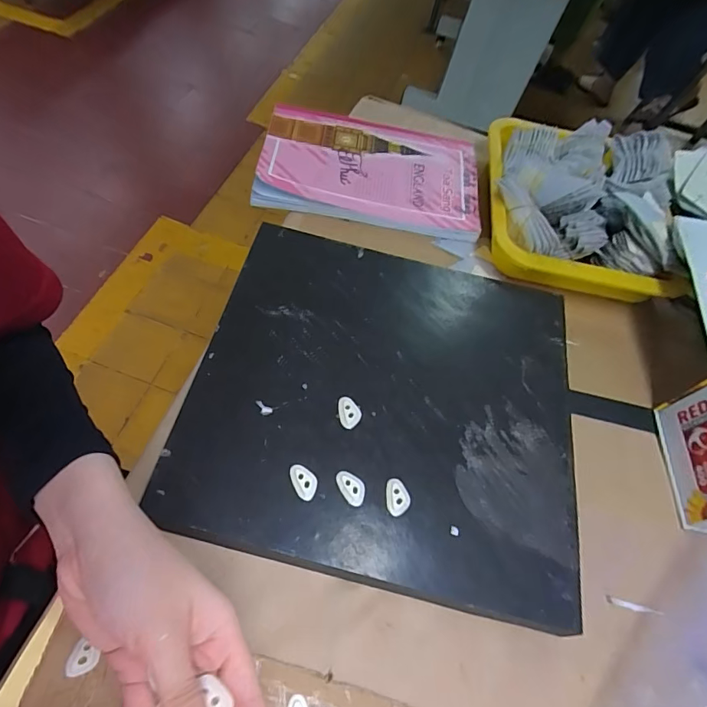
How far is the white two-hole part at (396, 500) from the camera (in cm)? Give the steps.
Edge pixels: (396, 478), (396, 517)
Real size ≈ 2.8 cm
Apparent size = 517 - 478 = 39 px
Focal length ≈ 440 px
Depth = focal length × real size / apparent size = 440 × 2.8 / 39 = 31.6 cm
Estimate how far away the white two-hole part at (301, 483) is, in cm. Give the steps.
Edge pixels: (294, 464), (311, 500)
Real size ≈ 2.8 cm
Apparent size = √((311 - 294)² + (500 - 464)²) = 40 px
Depth = focal length × real size / apparent size = 440 × 2.8 / 40 = 30.8 cm
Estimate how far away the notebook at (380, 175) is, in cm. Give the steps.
Edge pixels: (259, 154), (477, 191)
Real size ≈ 25.5 cm
Apparent size = √((477 - 259)² + (191 - 154)²) = 221 px
Depth = focal length × real size / apparent size = 440 × 25.5 / 221 = 50.8 cm
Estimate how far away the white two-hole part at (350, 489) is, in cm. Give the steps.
Edge pixels: (339, 471), (361, 506)
Real size ≈ 2.9 cm
Apparent size = √((361 - 339)² + (506 - 471)²) = 41 px
Depth = focal length × real size / apparent size = 440 × 2.9 / 41 = 31.1 cm
